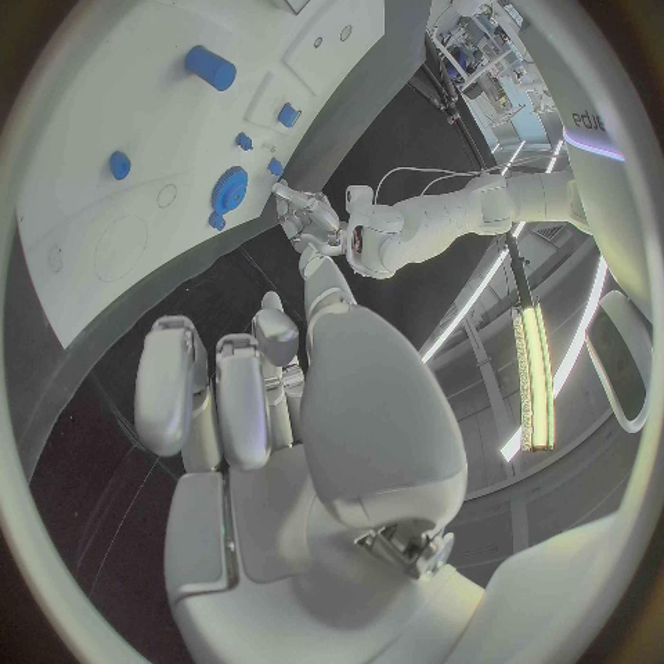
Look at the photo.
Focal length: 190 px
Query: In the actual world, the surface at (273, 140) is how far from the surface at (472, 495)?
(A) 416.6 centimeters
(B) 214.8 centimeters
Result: (B) 214.8 centimeters
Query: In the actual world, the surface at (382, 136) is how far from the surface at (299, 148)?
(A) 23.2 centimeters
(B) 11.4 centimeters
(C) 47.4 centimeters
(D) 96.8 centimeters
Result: (C) 47.4 centimeters
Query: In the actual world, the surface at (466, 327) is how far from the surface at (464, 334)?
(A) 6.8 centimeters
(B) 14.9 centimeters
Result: (B) 14.9 centimeters
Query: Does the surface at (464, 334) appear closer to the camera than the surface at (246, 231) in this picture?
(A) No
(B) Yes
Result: (A) No
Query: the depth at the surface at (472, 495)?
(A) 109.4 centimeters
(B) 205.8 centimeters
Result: (A) 109.4 centimeters
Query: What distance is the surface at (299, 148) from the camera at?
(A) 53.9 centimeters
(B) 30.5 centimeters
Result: (B) 30.5 centimeters
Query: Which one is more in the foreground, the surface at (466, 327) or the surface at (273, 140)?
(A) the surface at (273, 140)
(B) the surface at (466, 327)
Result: (A) the surface at (273, 140)
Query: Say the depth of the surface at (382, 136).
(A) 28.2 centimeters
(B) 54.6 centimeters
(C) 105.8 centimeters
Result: (B) 54.6 centimeters
